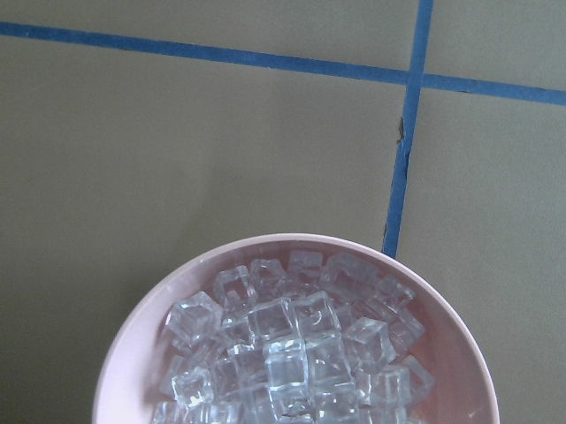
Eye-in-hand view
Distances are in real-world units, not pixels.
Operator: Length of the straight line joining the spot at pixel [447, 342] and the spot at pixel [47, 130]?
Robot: About 30.8 cm
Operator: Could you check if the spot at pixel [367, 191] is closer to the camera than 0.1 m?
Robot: No
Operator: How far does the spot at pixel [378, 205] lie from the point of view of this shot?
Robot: About 29.7 cm
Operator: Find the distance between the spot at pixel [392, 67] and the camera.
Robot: About 29.6 cm
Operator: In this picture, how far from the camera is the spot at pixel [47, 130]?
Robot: About 30.6 cm
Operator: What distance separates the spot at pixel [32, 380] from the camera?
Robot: About 30.6 cm
